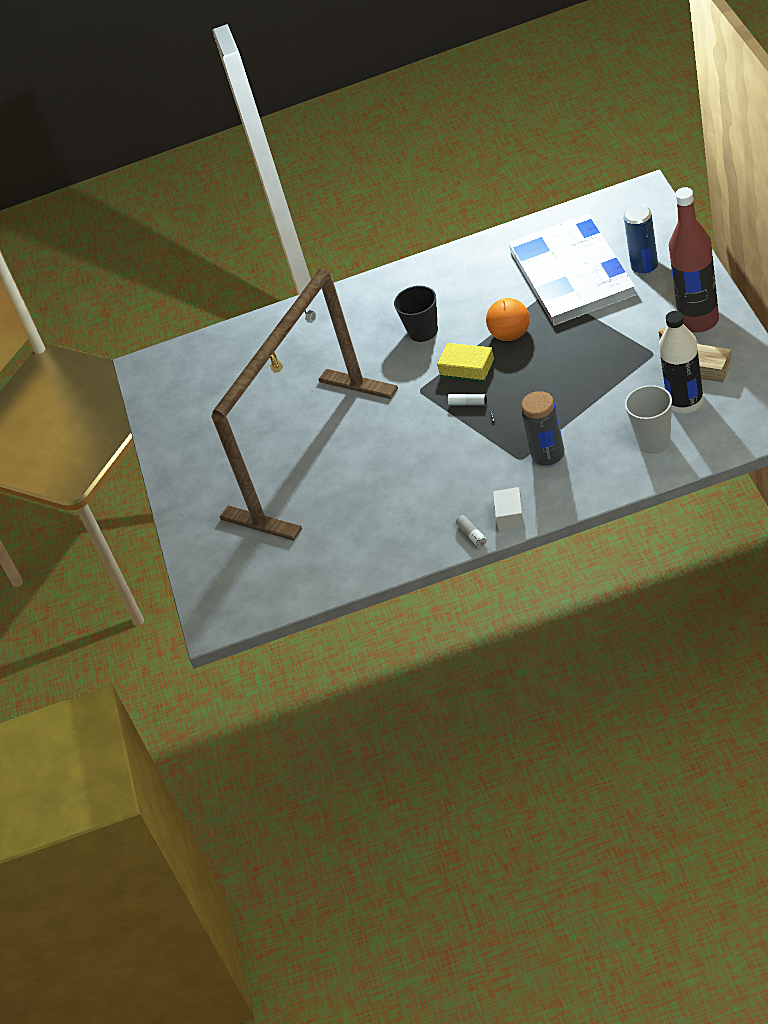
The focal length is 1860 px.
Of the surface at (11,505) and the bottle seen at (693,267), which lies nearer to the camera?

The bottle seen at (693,267) sits closer.

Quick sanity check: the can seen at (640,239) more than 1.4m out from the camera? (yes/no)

yes

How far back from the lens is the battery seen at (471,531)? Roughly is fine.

The battery seen at (471,531) sits about 3.2m away.

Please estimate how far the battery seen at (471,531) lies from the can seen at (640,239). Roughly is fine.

approx 0.7m

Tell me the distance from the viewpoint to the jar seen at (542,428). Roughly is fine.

About 3.2m from the camera.

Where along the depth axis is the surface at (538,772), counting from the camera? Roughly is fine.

I'd say 4.0m.

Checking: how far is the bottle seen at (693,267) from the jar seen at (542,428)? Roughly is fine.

Roughly 0.4m.

